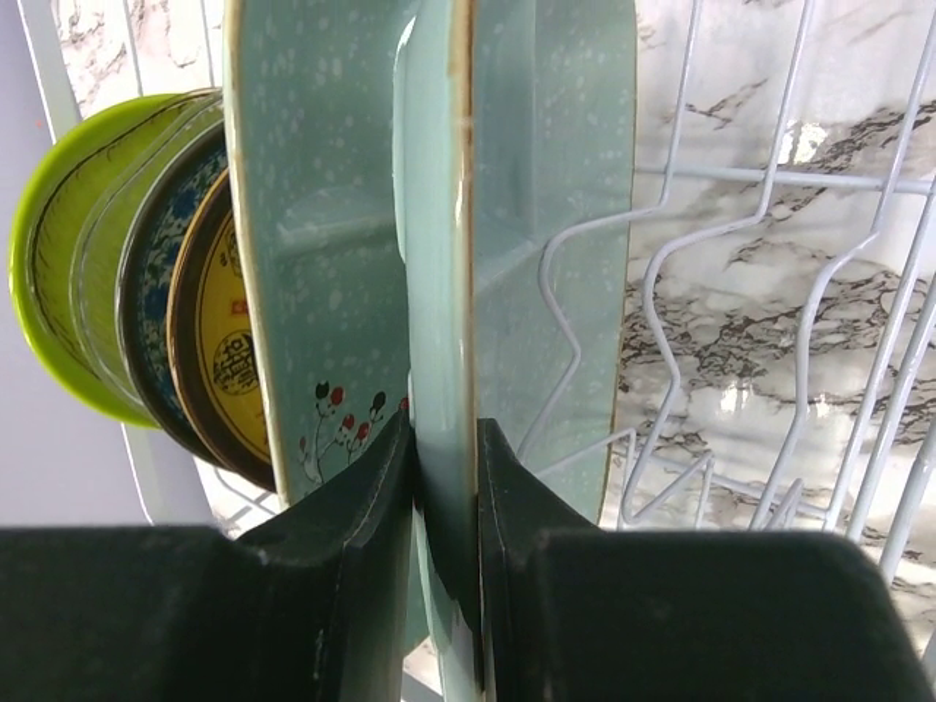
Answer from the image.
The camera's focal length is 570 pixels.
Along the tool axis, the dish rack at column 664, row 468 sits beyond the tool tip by 1.8 inches.
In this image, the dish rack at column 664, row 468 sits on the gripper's right.
